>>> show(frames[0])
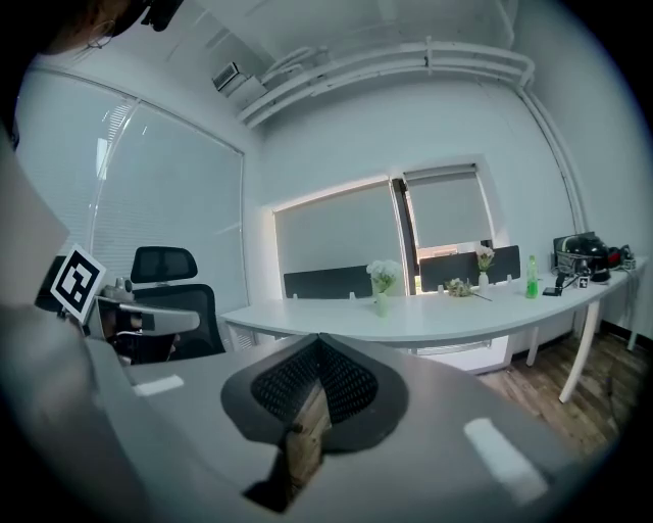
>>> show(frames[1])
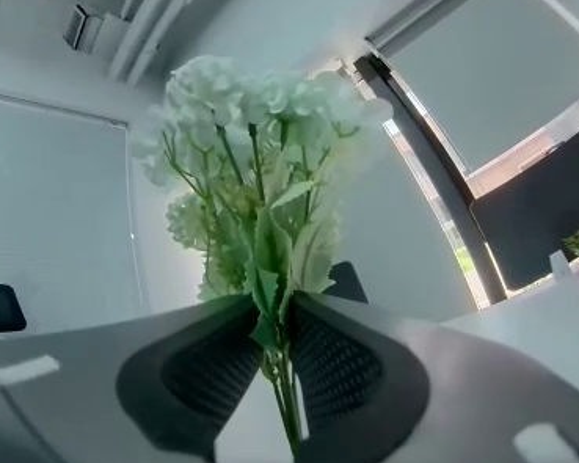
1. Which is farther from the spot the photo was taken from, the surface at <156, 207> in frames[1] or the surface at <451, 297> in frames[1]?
The surface at <156, 207> in frames[1].
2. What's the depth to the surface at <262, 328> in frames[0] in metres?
~0.77 m.
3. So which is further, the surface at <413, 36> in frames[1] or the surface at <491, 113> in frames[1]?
The surface at <413, 36> in frames[1].
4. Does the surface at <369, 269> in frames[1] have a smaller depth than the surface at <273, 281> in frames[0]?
Yes.
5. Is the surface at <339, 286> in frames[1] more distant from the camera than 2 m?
No.
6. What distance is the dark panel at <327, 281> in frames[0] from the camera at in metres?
~1.22 m.
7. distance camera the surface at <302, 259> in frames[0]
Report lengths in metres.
~1.50 m.
